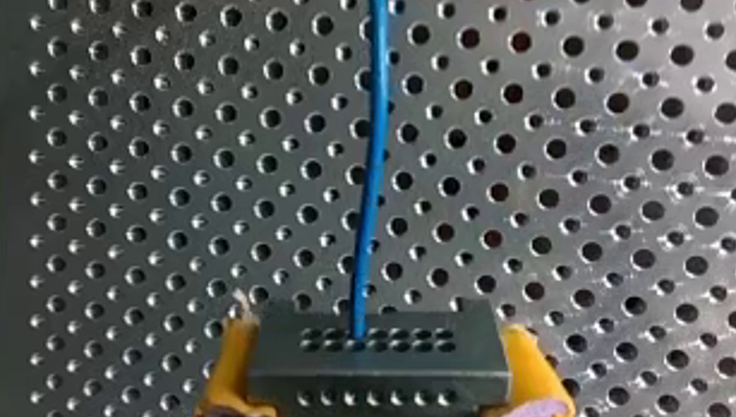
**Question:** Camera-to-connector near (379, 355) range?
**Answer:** ~0.111 m

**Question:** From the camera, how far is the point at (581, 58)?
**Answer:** ~0.286 m

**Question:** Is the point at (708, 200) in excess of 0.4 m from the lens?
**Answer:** no

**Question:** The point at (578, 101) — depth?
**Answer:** ~0.289 m

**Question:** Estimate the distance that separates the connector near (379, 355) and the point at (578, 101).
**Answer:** ~0.206 m

